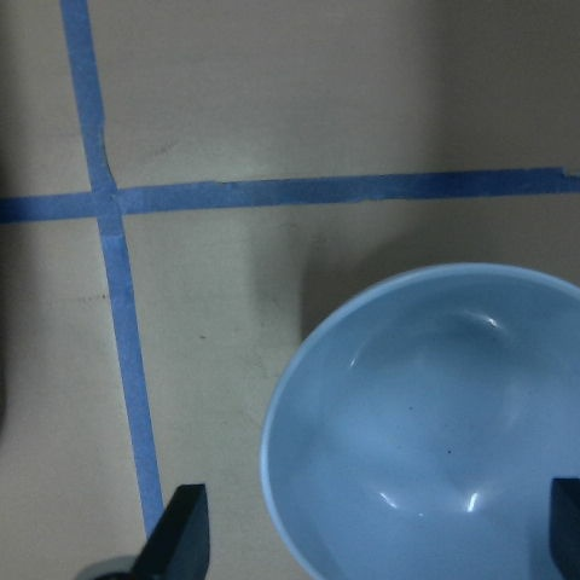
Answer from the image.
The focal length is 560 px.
* **blue bowl position in the image:** (468, 424)
